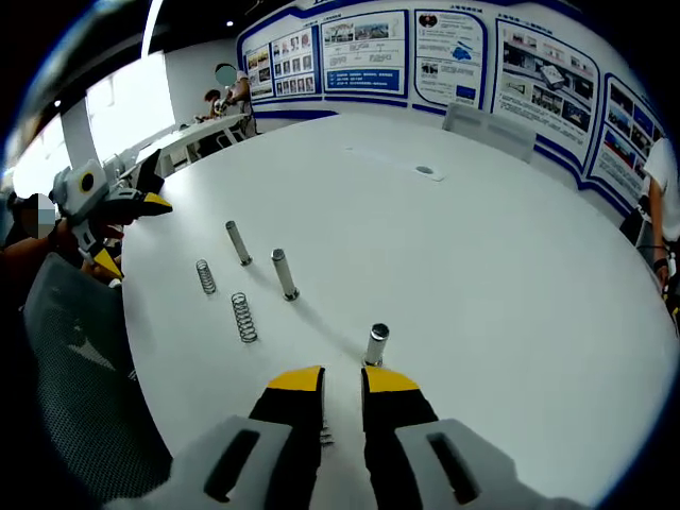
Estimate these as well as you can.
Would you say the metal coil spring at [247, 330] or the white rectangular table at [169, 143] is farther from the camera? the white rectangular table
